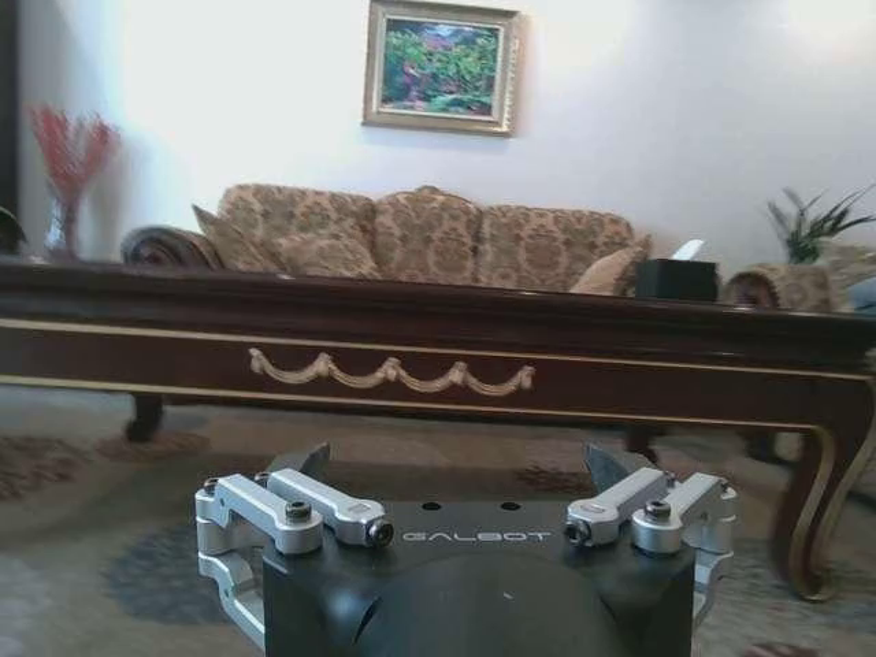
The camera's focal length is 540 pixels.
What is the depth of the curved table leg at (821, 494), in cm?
94.8
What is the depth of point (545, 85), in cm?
287.8
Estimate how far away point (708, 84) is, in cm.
291.2
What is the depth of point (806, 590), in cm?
93.1
